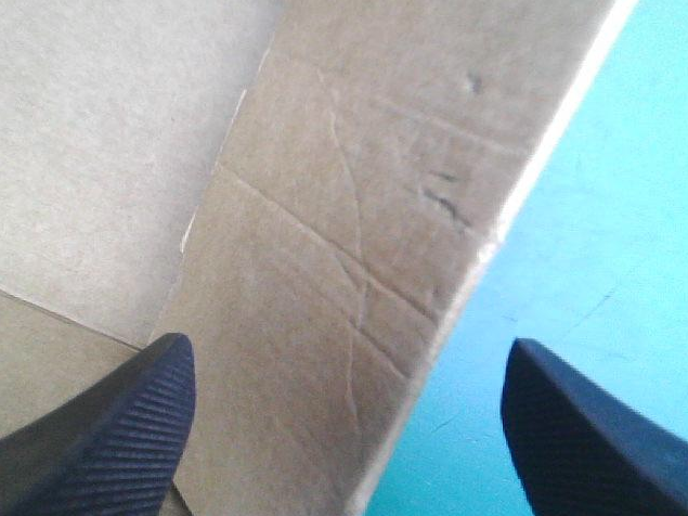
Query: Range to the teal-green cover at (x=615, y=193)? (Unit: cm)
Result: 20.7
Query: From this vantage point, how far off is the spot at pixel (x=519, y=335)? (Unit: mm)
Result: 223
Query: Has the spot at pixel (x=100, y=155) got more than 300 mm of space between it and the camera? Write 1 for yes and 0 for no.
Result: 0
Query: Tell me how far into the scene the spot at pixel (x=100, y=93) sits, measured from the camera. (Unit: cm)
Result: 20.2
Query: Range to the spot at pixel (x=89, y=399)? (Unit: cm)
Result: 9.0
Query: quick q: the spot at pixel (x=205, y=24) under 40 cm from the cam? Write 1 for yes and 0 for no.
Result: 1
